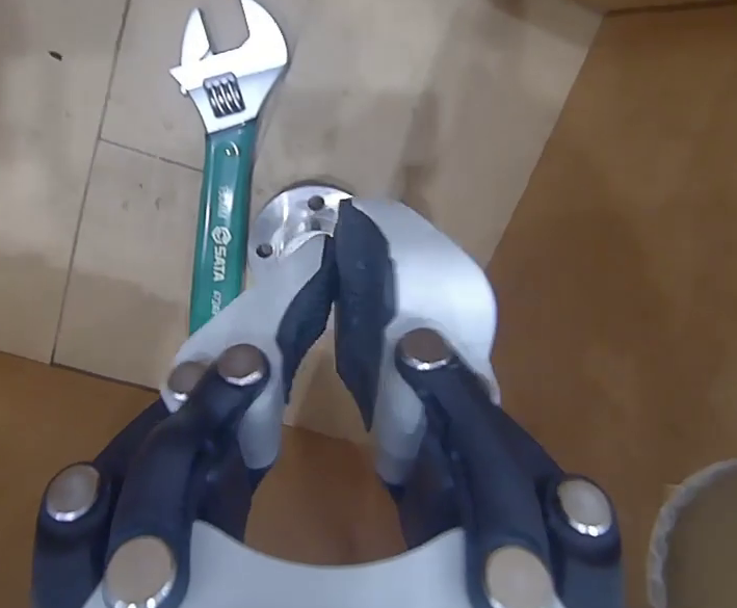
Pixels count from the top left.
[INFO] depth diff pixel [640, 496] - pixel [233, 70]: -3.9cm
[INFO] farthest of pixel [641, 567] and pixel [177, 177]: pixel [177, 177]
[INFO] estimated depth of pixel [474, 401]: 8.5cm
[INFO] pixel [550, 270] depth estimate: 18.8cm
